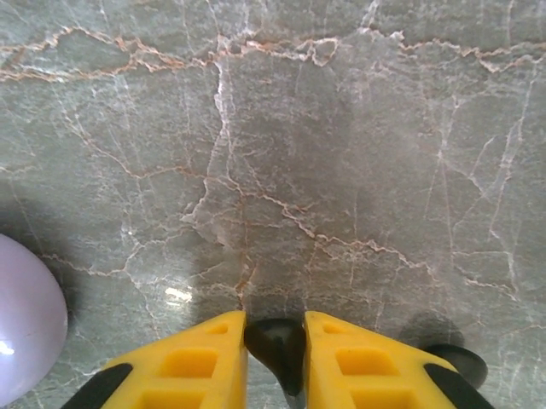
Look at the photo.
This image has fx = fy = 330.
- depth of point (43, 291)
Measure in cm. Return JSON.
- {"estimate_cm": 8.0}
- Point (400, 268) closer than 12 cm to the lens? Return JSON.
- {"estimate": true}
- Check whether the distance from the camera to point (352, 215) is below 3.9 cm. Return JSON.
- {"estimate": false}
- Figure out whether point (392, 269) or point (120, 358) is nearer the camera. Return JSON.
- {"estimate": "point (120, 358)"}
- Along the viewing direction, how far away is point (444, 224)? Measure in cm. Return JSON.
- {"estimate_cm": 8.5}
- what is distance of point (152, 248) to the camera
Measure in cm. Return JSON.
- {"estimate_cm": 8.9}
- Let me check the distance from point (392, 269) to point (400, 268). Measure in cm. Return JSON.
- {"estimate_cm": 0.2}
